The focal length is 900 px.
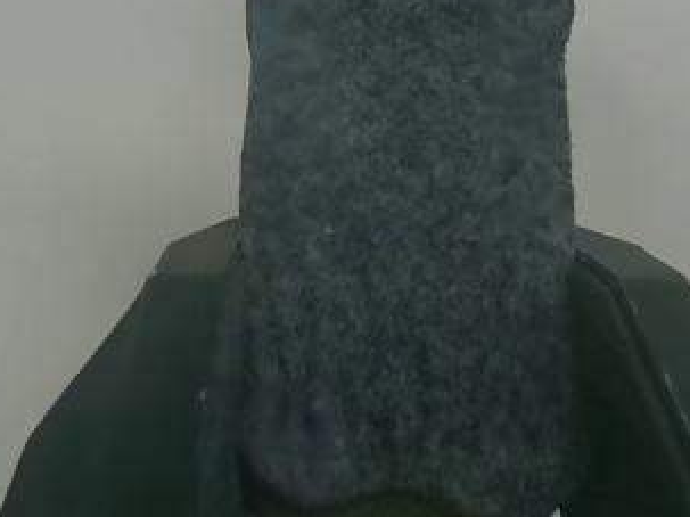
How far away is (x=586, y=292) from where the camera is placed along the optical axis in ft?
0.250

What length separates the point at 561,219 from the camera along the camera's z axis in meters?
0.082

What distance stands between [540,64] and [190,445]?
0.053m

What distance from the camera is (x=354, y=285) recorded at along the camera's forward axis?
0.260ft

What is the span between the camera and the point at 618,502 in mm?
70

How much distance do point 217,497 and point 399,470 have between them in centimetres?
1.6

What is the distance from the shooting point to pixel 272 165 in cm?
8.4

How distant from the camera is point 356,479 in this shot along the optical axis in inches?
2.89

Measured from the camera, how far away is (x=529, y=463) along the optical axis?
0.073 m

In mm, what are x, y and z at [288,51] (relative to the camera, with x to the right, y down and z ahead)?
(-6, -21, 90)

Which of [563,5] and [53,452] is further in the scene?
[563,5]

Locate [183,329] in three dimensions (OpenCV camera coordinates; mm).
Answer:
(-12, 5, 70)

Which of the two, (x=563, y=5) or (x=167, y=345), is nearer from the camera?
(x=167, y=345)

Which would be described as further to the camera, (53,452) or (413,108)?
(413,108)

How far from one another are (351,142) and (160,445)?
3.6 centimetres

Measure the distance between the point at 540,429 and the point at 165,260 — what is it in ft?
0.117

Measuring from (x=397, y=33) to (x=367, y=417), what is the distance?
0.040m

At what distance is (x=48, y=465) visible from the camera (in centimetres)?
6.2

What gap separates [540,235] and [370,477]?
26mm

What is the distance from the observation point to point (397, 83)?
3.48 inches

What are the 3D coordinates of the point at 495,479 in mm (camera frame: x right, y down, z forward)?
(12, 18, 73)
